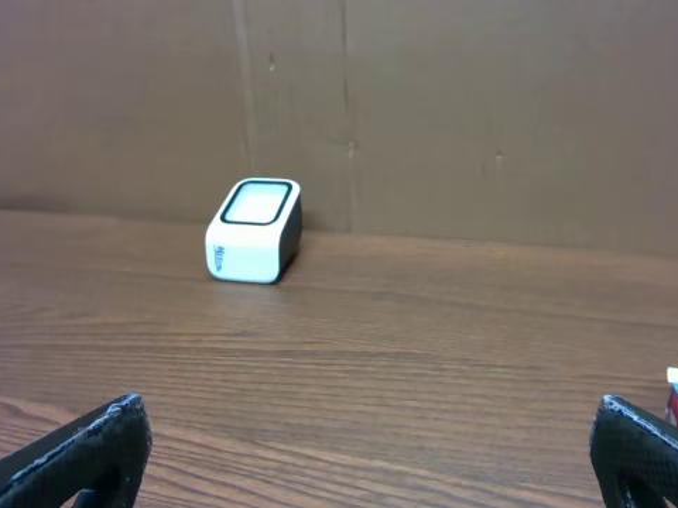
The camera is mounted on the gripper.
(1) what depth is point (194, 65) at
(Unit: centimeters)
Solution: 62.8 cm
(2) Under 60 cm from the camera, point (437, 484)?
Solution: yes
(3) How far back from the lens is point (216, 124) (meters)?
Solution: 0.653 m
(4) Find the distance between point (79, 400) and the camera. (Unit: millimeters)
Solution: 373 mm
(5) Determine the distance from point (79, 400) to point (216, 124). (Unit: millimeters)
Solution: 410 mm
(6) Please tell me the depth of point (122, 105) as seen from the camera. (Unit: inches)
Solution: 27.1 in
